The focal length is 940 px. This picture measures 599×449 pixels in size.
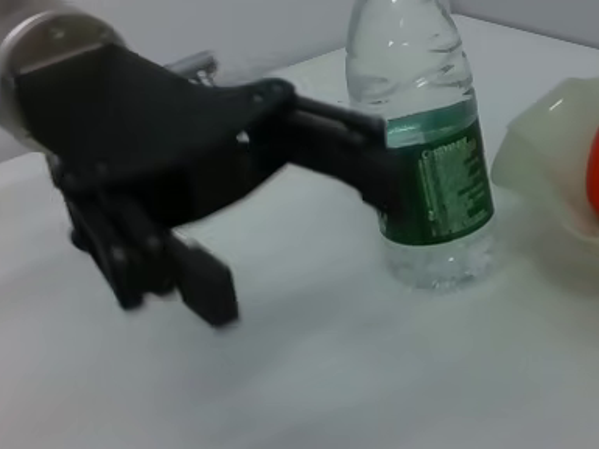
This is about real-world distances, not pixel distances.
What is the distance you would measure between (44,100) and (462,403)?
0.200 m

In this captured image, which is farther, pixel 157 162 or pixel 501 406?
pixel 501 406

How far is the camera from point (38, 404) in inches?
18.38

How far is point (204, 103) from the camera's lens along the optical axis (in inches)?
12.82

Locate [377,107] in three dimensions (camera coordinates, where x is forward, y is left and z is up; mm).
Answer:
(429, -36, 53)

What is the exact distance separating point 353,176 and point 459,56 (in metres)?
0.121

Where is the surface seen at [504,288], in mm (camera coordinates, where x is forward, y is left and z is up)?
(454, -100, -31)

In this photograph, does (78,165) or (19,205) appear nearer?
(78,165)

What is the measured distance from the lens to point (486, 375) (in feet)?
1.302

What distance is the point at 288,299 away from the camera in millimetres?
498

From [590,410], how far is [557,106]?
0.659ft

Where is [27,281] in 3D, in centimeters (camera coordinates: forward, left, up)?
(59.9, 16.7, -3.6)

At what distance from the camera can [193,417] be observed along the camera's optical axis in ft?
1.393

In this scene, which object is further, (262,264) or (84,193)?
(262,264)

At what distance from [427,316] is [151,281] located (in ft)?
0.621

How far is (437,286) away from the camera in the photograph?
1.528ft

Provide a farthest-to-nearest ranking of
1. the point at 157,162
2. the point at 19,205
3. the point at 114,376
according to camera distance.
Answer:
the point at 19,205
the point at 114,376
the point at 157,162

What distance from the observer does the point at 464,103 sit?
16.90 inches

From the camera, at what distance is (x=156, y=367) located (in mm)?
470

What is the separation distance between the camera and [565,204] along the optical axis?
0.466m

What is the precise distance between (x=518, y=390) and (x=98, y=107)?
0.199m

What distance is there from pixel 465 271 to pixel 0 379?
243 mm

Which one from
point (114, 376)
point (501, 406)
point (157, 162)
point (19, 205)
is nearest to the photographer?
point (157, 162)
